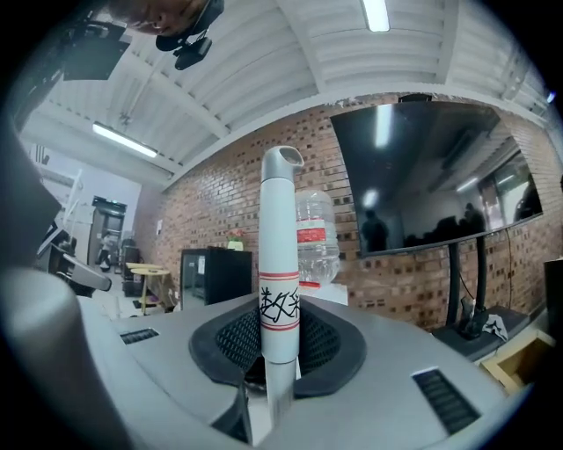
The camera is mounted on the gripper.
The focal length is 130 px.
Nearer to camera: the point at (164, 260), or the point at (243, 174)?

the point at (243, 174)

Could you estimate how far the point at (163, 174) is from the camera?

2540mm

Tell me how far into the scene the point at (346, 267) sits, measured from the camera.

807mm

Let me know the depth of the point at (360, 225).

470mm

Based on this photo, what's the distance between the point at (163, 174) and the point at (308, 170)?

3589mm

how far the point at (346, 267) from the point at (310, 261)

415mm

